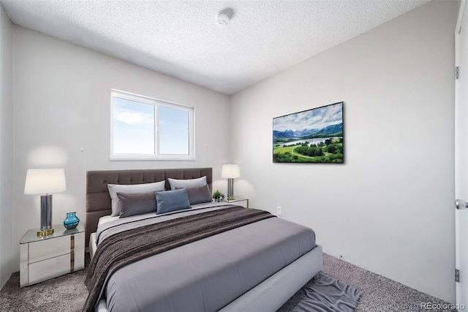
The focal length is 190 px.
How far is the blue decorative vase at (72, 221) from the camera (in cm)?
219.9
